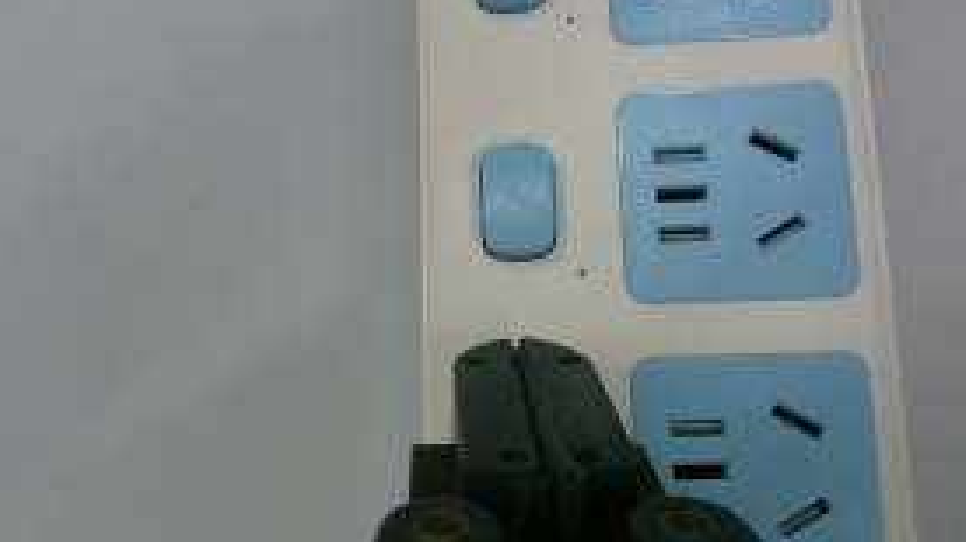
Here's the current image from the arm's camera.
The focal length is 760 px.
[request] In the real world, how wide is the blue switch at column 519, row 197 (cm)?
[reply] Approx. 1.2 centimeters
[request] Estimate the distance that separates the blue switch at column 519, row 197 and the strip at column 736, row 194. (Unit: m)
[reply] Approx. 0.034 meters
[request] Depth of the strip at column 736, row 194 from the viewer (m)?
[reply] Approx. 0.118 meters
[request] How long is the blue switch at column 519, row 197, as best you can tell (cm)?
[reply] Approx. 1.9 centimeters
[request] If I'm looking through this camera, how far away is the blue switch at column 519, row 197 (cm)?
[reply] Approx. 12.0 centimeters
